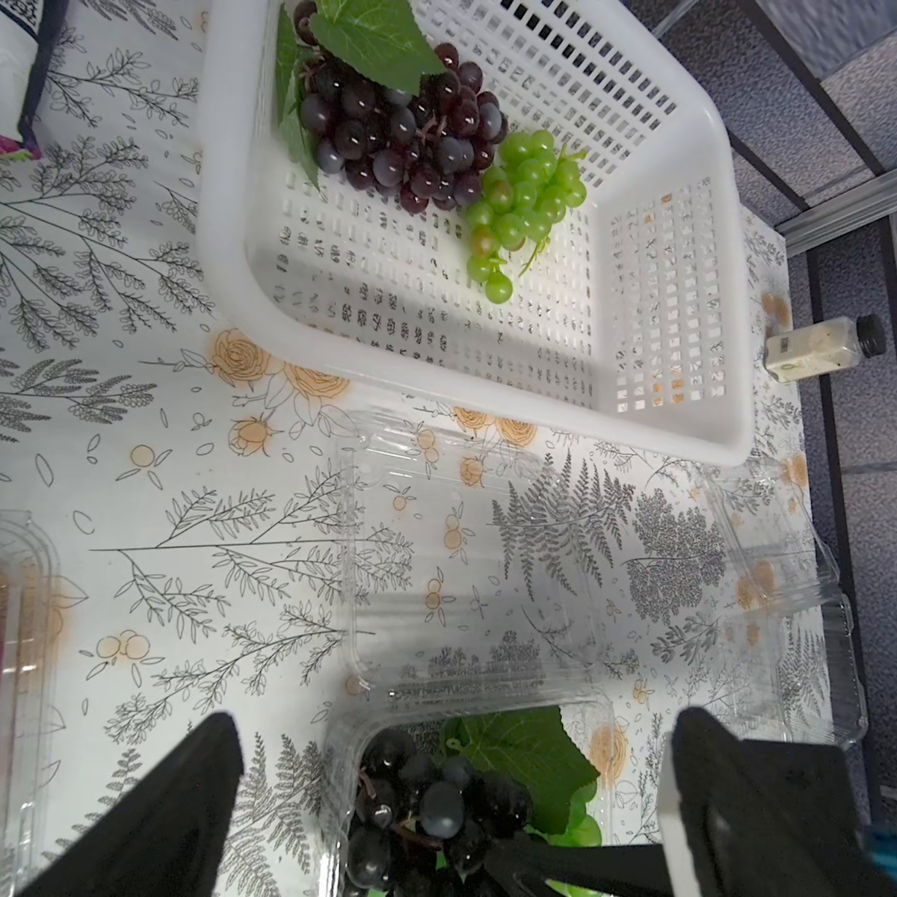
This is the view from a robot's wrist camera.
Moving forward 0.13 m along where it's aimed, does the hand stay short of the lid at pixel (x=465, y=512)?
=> yep
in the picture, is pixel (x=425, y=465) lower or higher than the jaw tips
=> In the picture, pixel (x=425, y=465) appears higher than the jaw tips.
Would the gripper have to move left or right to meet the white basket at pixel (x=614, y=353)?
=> Easy: right.
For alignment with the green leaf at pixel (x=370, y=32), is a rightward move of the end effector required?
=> nope
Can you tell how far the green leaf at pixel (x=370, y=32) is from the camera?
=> Somewhere near 0.260 m.
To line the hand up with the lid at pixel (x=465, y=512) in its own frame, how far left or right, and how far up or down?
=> To line the gripper up with the lid at pixel (x=465, y=512) in its own frame, it should move 0.010 m right and 0.095 m down.
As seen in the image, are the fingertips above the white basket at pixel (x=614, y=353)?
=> Nope.
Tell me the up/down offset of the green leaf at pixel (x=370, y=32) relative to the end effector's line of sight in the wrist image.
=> Jog 0.149 m up.
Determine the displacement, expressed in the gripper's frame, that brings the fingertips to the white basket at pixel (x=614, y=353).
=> The gripper should go 0.135 m right, 0.035 m down and 0.336 m forward.
